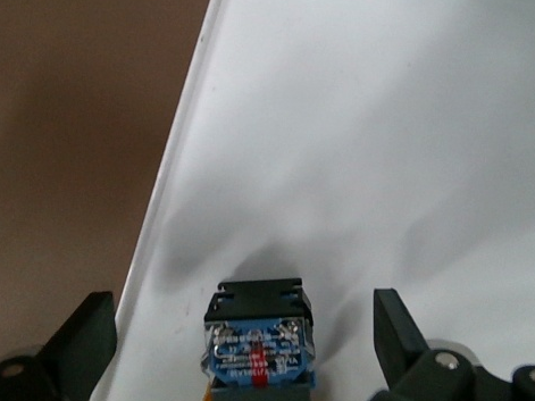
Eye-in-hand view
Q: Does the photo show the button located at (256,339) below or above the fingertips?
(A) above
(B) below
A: B
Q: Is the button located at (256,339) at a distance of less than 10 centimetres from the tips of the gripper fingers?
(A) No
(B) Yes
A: B
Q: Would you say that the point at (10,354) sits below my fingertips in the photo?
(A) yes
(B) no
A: A
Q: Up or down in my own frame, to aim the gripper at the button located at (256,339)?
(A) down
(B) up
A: A
